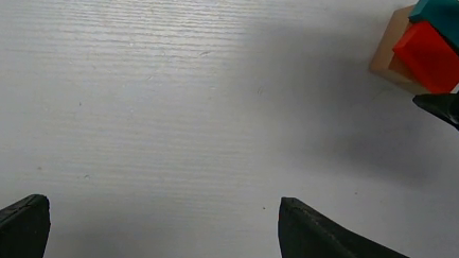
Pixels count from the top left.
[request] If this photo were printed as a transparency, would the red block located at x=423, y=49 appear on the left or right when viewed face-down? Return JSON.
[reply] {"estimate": "left"}
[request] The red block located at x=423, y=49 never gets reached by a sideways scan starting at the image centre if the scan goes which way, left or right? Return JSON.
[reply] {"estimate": "left"}
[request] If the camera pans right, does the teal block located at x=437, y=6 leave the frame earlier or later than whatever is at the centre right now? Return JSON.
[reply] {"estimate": "later"}
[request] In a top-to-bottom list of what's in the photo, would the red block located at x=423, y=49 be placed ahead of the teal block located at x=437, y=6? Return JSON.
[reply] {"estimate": "no"}
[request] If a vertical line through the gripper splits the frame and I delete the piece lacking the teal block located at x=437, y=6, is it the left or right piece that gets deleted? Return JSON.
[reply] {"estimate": "left"}
